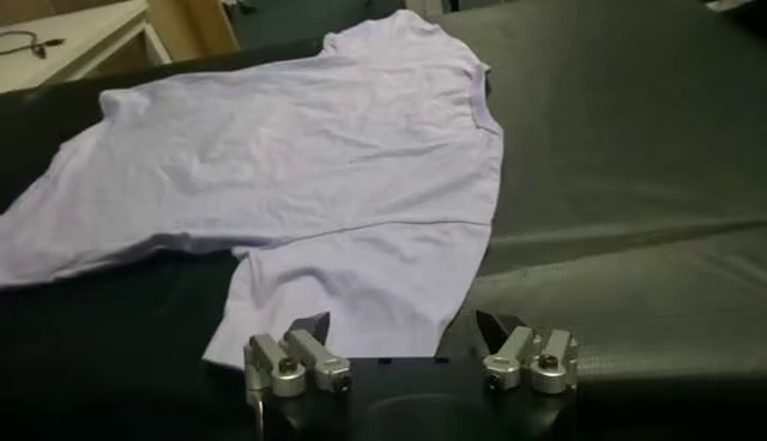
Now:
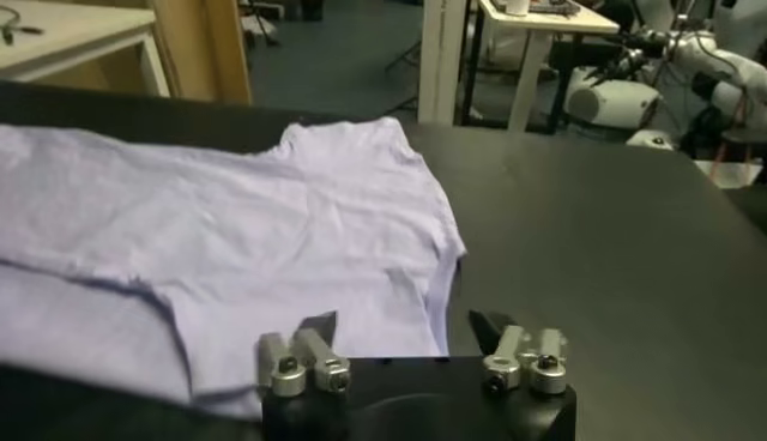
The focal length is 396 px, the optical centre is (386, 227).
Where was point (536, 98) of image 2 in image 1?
out of view
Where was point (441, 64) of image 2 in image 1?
out of view
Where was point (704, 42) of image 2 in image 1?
out of view
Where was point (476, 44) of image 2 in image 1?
out of view
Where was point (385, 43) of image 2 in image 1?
out of view
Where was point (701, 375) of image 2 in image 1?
[663, 128]
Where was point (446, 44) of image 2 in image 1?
out of view
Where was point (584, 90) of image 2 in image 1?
out of view
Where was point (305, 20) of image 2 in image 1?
out of view
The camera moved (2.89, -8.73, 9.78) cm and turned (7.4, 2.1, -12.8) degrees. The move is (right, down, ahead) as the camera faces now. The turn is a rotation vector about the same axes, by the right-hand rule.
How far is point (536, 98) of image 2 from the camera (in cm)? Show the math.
Same point in image 1: out of view, so can't triangulate
Depth ≈ 286.8 cm
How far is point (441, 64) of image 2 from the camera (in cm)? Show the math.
Same point in image 1: out of view, so can't triangulate
Depth ≈ 116.4 cm
